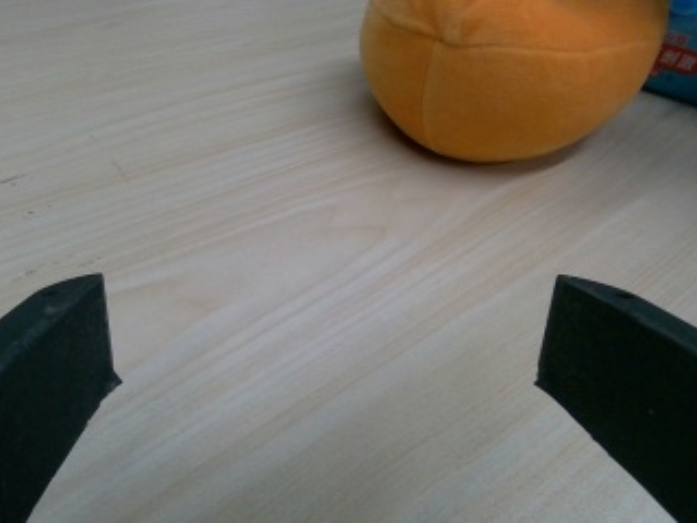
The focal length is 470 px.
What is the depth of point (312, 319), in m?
0.164
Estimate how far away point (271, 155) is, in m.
0.229
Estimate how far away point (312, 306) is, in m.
0.168
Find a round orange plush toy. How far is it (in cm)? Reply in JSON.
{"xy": [502, 75], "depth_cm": 19.5}
